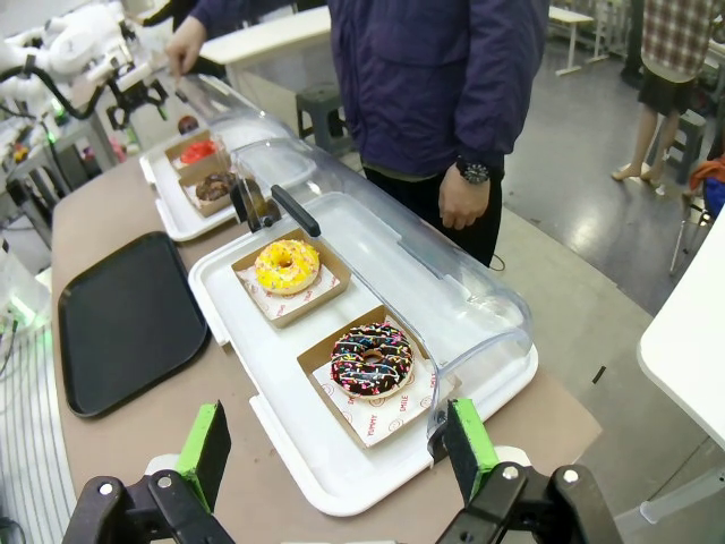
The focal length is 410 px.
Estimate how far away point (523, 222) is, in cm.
183.9
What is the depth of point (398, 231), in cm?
40.6
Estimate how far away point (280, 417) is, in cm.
45.1
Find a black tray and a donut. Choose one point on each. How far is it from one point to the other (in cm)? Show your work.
Black tray: pixel (131, 320), depth ≈ 59.0 cm
Donut: pixel (374, 356), depth ≈ 45.1 cm
Gap in the image plane ≈ 38.7 cm
Depth gap = 59.0 - 45.1 = 13.9 cm
Total distance = √(gap in the image plane² + depth gap²) = √(38.7² + 13.9²) = 41.1 cm
